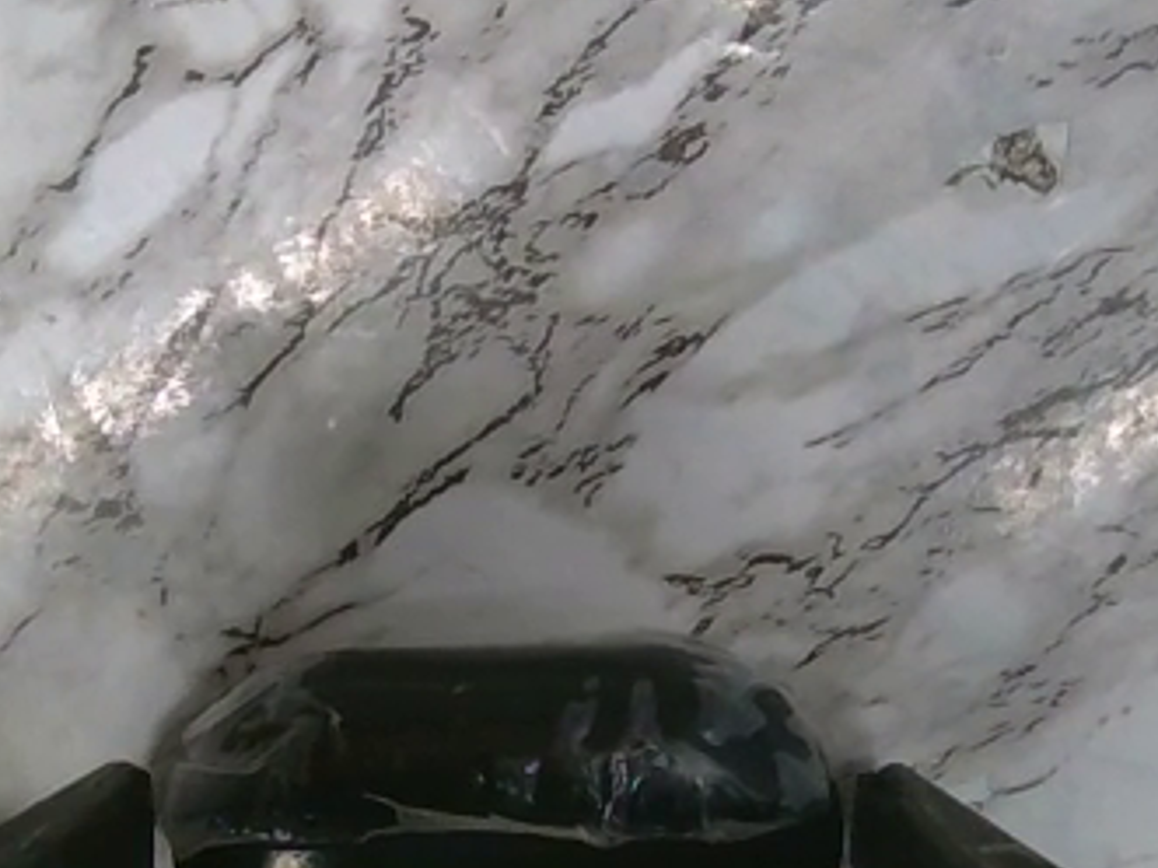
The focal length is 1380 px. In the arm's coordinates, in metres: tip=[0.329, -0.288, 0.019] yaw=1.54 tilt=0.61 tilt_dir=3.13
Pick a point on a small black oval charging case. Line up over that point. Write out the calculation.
Small black oval charging case: pixel (439, 831)
Where the gripper would land: (503, 794)
Gap right in the image ≈ -0.004 m
Gap up in the image ≈ 0.006 m (as if seen from straight overhead; perspective puts the point's pixel below the landing spot)
Image right, in the arm's axes = (cos(yaw), sin(yaw)) = (cos(1.54), sin(1.54)) = (0.031, 1.000)
Image up, in the arm's axes = (-sin(yaw), cos(yaw)) = (-1.000, 0.031)
Move = gap right · image right + gap up · image up = -0.004 · (0.031, 1.000) + 0.006 · (-1.000, 0.031) = (-0.006, -0.004) m
New position = tip + move = (0.329, -0.288) + (-0.006, -0.004) = (0.323, -0.292) m
Length of the move = √((-0.006)² + (-0.004)²) = 0.007 m
Already lined up (within 0.02 m)? 0.007 < 0.02, so yes
